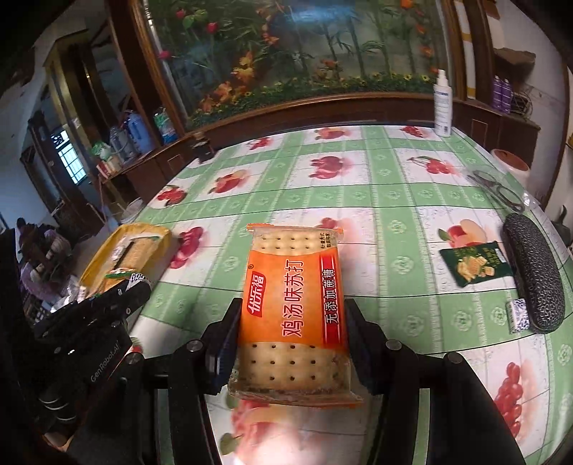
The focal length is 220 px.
Question: how far away is the spot at pixel [338, 80] from the camera in this shot
Answer: 93.8 cm

Question: Can you tell if the spot at pixel [245, 112] is closer to the camera than the spot at pixel [339, 370]? True or false?
Answer: False

Question: Which of these is closer to the viewer: the spot at pixel [332, 386] or the spot at pixel [279, 199]?
Answer: The spot at pixel [332, 386]

Question: Guess how far the spot at pixel [270, 377] is from the lens.
Answer: 8.9 cm

